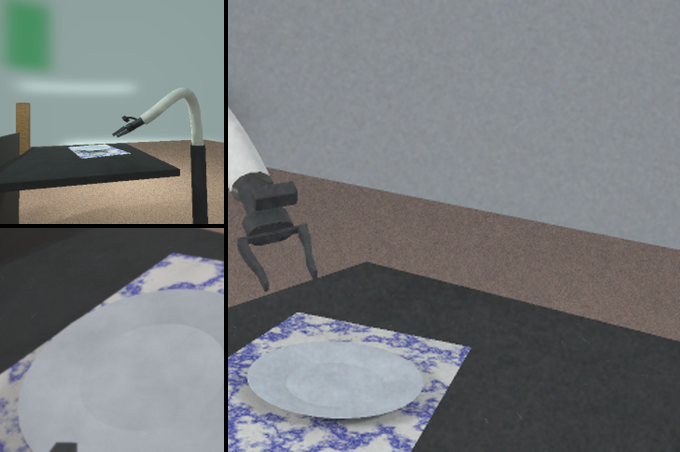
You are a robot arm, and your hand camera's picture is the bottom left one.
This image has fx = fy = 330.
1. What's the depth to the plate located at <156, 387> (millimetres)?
255 mm
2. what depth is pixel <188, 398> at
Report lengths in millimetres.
236 mm
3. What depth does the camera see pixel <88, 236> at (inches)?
23 in
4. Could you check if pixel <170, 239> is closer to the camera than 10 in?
no
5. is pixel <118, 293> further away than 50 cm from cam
no
